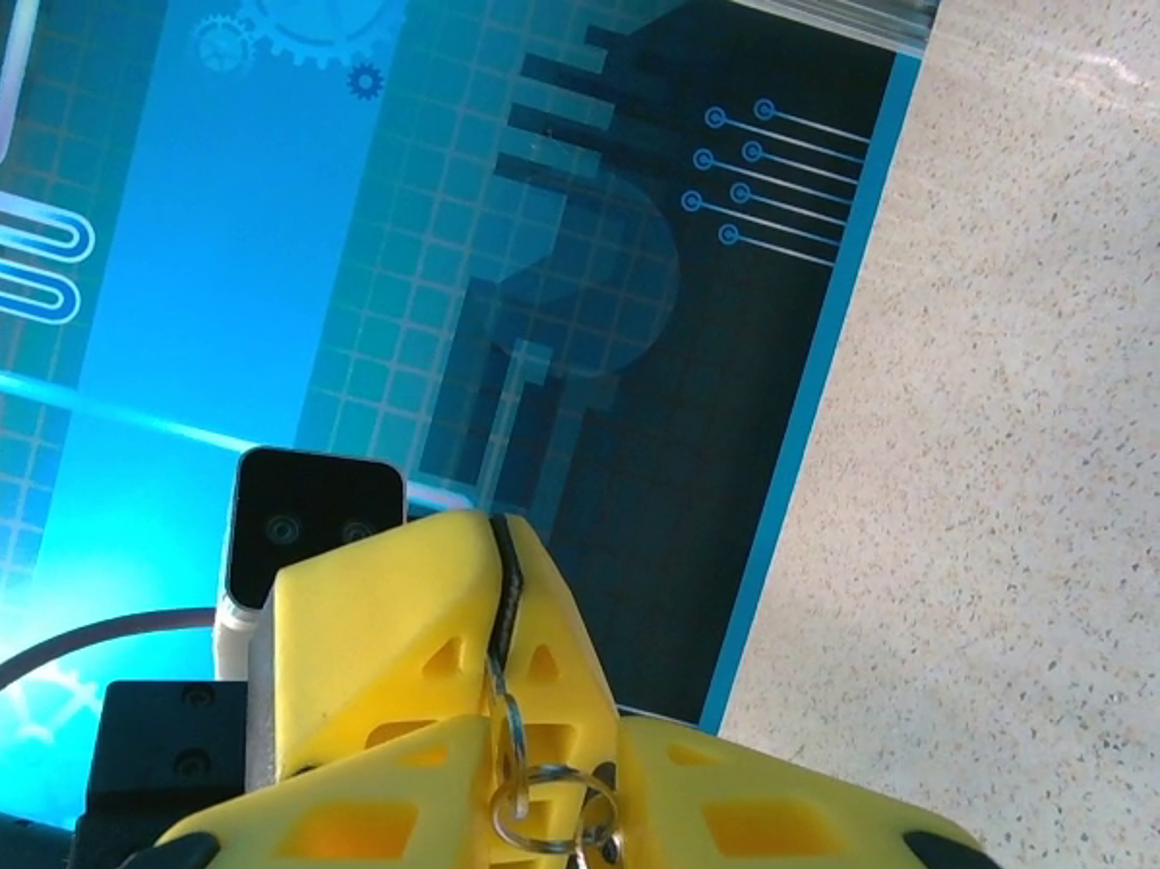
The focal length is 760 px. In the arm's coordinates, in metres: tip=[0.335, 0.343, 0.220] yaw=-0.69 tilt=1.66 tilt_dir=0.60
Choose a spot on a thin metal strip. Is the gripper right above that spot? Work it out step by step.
Thin metal strip: at (512, 726)
Spot straight below the gripper: (554, 753)
Offset right in the picture: about 0.002 m
Offset up in the picture: about 0.001 m
Picture right, in the arm's axes = (cos(yaw), sin(yaw)) = (cos(-0.69), sin(-0.69)) = (0.771, -0.637)
Picture up, in the arm's axes = (-sin(yaw), cos(yaw)) = (0.637, 0.771)
Move = offset right * picture right + offset up * picture up = 0.002 * (0.771, -0.637) + 0.001 * (0.637, 0.771) = (0.002, -0.001) m
Target = tip + move = (0.335, 0.343) + (0.002, -0.001) = (0.337, 0.342) m
Distance to move = sqrt(0.002^2 + (-0.001)^2) = 0.002 m
Lined up (within 0.02 m)? 0.002 < 0.02, so yes
